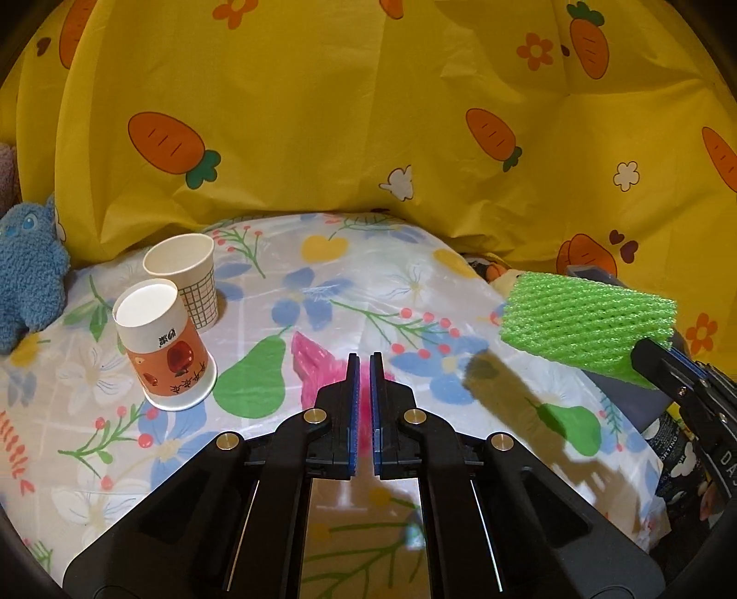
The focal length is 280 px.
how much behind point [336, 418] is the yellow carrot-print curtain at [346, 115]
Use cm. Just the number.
21.4

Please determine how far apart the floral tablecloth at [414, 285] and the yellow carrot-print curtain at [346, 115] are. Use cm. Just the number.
22.6

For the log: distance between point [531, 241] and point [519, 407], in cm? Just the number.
49.9

